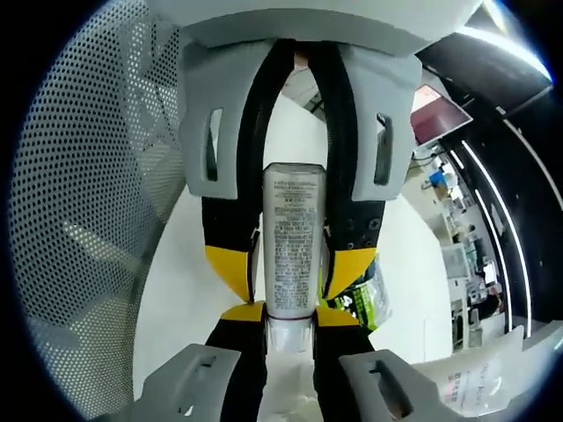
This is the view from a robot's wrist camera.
distance camera to the surface at (300, 375) (inches) ... 5.4
distance camera to the surface at (419, 285) (inches) ... 15.8
distance camera to the surface at (199, 338) (inches) ... 4.3
distance camera to the surface at (400, 173) (inches) ... 2.5
distance camera to the surface at (443, 146) (inches) ... 135.8
distance camera to the surface at (260, 340) (inches) ... 2.6
